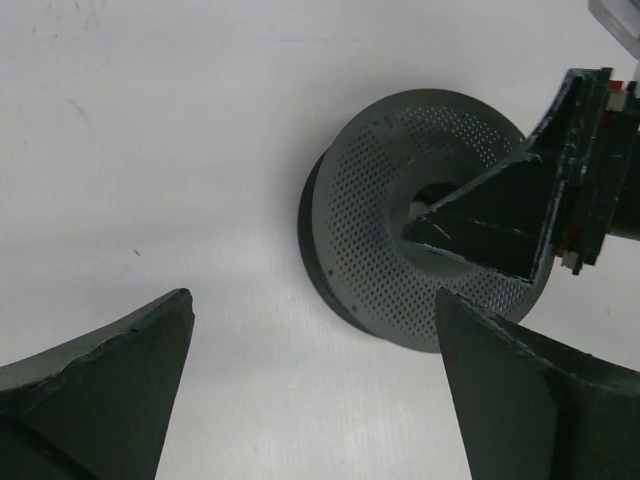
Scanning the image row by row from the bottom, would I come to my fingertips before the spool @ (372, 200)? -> Yes.
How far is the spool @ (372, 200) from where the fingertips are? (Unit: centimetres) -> 17.8 centimetres.
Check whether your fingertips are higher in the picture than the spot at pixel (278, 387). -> Yes.
